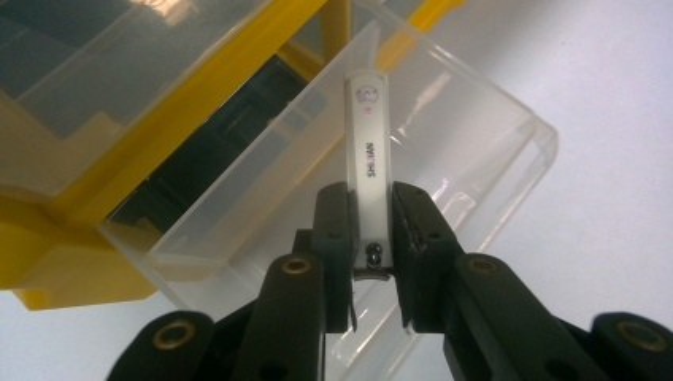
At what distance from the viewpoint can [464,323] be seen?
0.223ft

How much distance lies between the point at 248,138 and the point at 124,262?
0.113 meters

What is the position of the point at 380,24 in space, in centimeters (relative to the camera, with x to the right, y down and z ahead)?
(1.6, -6.3, 12.9)

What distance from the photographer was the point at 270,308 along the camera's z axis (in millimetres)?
61

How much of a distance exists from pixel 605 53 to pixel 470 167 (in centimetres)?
12.8

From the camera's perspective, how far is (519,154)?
21.6 cm

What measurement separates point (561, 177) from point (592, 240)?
0.041m

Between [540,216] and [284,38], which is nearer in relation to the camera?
[284,38]

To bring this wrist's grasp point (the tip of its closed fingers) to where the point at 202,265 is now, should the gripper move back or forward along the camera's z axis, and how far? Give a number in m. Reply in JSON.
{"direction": "forward", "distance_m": 0.056}

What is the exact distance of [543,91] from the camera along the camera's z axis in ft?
0.739

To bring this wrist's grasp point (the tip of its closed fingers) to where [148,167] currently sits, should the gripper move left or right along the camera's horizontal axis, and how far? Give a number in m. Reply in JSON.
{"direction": "left", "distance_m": 0.064}

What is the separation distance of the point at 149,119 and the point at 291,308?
2.68 inches

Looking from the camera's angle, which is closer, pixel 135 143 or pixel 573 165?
pixel 135 143

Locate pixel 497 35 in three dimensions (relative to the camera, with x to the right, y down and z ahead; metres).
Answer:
(0.110, -0.106, 0.234)

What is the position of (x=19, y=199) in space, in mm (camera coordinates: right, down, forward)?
(-74, 2, 80)

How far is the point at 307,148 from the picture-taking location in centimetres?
18.7

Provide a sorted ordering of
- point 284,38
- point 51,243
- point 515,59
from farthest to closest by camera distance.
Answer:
point 515,59
point 284,38
point 51,243

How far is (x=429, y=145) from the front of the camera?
21.7 centimetres

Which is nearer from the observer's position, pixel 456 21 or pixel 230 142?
pixel 230 142

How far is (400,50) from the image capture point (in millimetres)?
210

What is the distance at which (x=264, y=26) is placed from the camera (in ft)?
0.336

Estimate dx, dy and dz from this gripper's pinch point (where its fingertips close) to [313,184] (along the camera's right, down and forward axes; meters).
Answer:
(-0.024, -0.011, 0.097)

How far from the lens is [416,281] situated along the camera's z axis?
77mm

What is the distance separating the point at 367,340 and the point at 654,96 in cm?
24.3

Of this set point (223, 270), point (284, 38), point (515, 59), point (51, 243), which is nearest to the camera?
point (51, 243)

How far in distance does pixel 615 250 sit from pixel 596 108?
0.091 m

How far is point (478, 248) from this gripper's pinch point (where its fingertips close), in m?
0.119
